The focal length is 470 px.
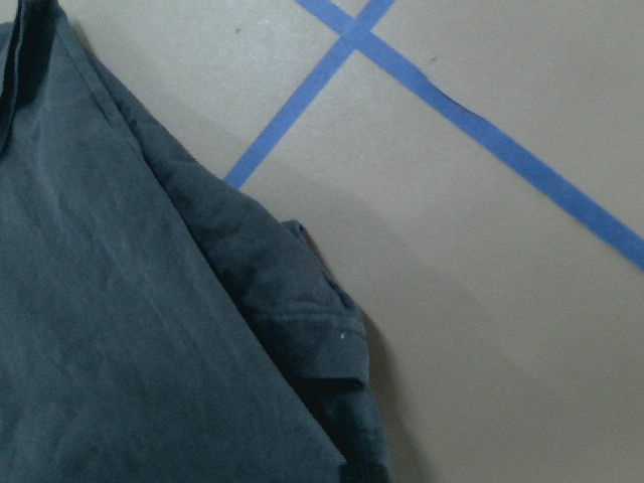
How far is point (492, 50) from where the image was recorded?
200mm

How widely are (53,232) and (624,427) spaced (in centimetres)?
26.4

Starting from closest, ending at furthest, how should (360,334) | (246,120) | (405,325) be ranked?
1. (360,334)
2. (405,325)
3. (246,120)

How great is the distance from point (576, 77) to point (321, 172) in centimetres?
11.3

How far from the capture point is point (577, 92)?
190mm

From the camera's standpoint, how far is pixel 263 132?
227mm

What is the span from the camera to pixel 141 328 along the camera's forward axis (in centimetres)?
21.4

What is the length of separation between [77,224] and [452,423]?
0.631 ft

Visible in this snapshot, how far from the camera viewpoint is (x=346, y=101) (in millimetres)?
216

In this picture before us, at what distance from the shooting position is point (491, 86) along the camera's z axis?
0.199 metres

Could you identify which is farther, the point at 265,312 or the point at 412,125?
the point at 412,125

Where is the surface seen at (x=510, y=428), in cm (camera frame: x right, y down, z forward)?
(7.4, 7.5, 18.4)

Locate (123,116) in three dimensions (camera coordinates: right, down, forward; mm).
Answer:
(-100, -62, 233)

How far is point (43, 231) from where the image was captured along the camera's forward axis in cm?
23.5

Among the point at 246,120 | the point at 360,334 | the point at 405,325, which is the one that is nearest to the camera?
the point at 360,334

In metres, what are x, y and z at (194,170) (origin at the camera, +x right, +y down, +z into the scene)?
(-0.059, -0.032, 0.212)

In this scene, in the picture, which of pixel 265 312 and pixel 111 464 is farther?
pixel 111 464

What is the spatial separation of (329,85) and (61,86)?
0.447 feet

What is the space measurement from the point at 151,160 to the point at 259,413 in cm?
12.4

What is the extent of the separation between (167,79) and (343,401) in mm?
184

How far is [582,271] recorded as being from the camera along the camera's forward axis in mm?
183

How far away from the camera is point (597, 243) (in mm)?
182

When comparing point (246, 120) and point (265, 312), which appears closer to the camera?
point (265, 312)
